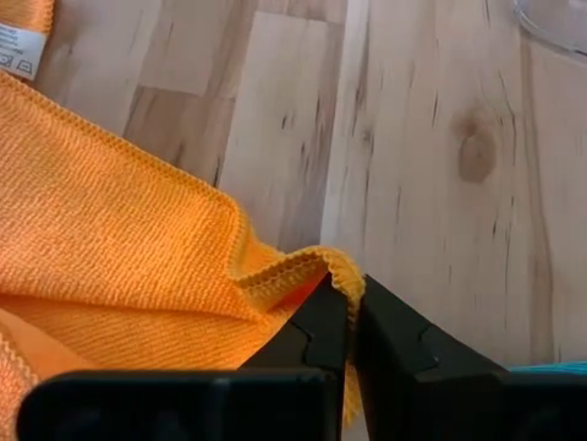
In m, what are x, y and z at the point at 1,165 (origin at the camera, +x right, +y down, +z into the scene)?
(-0.104, -0.019, 0.147)

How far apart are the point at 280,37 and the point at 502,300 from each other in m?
0.15

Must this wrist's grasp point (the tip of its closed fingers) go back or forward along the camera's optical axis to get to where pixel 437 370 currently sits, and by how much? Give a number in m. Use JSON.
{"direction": "back", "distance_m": 0.053}

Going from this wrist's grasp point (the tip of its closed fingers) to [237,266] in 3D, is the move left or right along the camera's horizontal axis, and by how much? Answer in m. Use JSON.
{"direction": "left", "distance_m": 0.036}

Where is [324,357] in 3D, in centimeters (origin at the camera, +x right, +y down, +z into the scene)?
(0.5, 2.1, 6.1)

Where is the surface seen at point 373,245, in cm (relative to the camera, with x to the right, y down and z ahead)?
(3.2, 1.0, 15.8)

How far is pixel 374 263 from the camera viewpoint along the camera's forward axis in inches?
6.15

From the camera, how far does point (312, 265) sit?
0.12m

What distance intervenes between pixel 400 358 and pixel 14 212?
0.14 metres

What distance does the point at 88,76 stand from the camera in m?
0.18

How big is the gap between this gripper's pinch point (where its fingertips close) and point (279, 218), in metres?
0.06

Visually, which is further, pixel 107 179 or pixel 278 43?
pixel 278 43

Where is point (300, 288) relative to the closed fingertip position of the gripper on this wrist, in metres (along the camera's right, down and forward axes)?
(-0.015, 0.002, 0.017)

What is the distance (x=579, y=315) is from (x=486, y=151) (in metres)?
0.08

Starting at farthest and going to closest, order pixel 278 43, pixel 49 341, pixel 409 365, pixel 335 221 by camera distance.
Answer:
pixel 278 43, pixel 335 221, pixel 49 341, pixel 409 365

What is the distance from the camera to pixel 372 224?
16.1 cm

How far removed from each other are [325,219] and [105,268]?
0.270ft

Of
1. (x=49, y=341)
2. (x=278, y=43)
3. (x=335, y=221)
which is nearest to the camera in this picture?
(x=49, y=341)

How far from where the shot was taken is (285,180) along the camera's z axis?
0.543ft

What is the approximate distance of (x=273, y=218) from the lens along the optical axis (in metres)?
0.16

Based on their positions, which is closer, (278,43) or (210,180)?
(210,180)

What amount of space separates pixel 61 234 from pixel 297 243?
0.276 feet

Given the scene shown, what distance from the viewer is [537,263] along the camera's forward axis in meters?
0.16

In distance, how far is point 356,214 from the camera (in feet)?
0.53

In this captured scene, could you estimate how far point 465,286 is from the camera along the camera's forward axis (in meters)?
0.15

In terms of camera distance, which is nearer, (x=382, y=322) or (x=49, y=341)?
(x=382, y=322)

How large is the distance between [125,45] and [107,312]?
0.12 m
